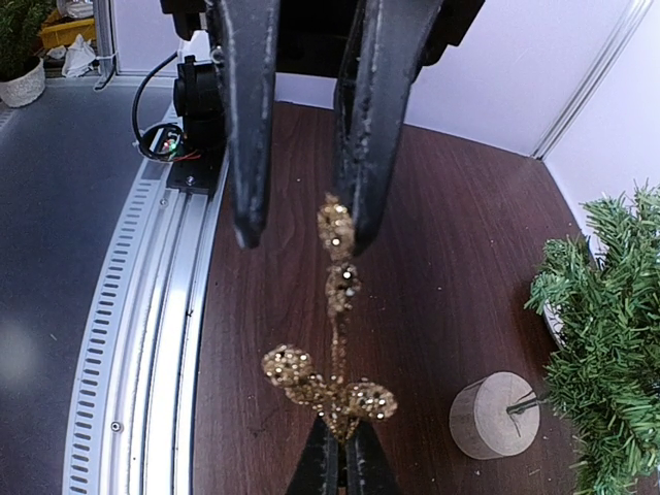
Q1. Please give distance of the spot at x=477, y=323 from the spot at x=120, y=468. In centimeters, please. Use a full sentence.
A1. Going straight from the spot at x=477, y=323 to the spot at x=120, y=468 covers 44.2 cm.

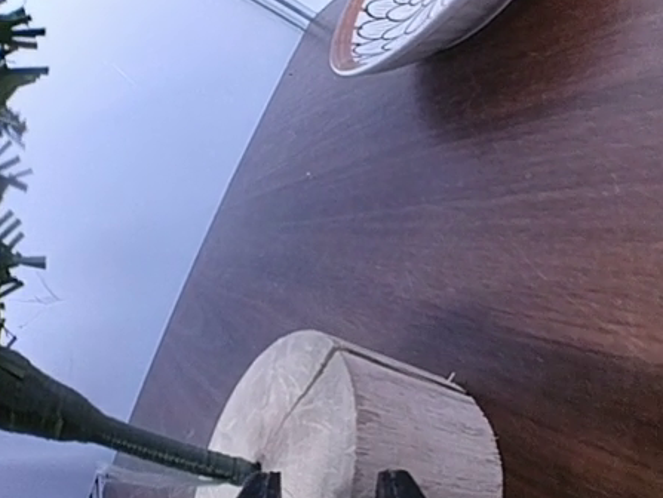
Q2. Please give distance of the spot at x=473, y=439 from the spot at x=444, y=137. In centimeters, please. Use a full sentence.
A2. Going straight from the spot at x=473, y=439 to the spot at x=444, y=137 covers 14.2 cm.

